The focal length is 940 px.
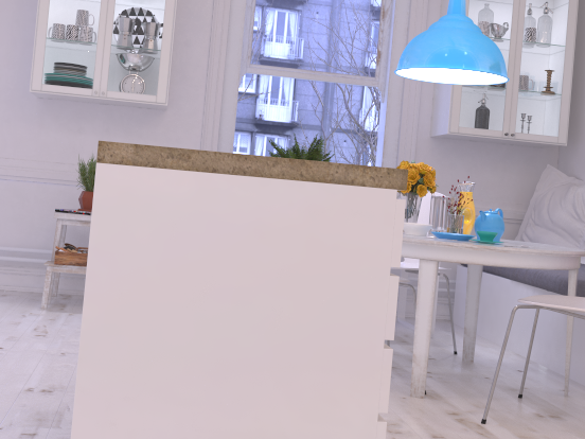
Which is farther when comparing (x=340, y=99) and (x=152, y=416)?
(x=340, y=99)

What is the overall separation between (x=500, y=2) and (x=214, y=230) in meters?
4.59

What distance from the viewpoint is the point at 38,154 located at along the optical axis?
6.04 metres

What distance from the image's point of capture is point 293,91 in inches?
379

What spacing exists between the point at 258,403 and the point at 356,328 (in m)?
0.26

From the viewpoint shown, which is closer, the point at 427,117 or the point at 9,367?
the point at 9,367

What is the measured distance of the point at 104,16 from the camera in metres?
5.67

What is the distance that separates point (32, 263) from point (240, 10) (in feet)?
7.01

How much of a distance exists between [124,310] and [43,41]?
407 centimetres

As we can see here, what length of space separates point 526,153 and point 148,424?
5034 millimetres

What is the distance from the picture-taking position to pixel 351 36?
21.2ft

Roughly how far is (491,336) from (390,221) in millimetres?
3745

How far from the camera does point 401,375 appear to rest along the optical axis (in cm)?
422

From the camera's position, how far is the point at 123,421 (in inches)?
76.6

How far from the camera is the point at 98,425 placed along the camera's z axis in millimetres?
1938

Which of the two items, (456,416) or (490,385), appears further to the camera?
(490,385)

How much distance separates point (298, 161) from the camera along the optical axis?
1.98 meters

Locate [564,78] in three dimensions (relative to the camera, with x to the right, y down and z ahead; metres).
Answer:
(1.79, -0.93, 6.13)

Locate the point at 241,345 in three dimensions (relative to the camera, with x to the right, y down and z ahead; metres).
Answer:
(-0.11, 0.26, 1.97)

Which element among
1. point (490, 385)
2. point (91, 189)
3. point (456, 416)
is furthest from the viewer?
point (91, 189)

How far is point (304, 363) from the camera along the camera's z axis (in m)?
2.00

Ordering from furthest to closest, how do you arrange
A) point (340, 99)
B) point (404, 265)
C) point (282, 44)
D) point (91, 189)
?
point (340, 99) → point (282, 44) → point (91, 189) → point (404, 265)

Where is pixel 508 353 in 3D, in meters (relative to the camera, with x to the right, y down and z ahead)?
(1.18, 0.73, 5.15)
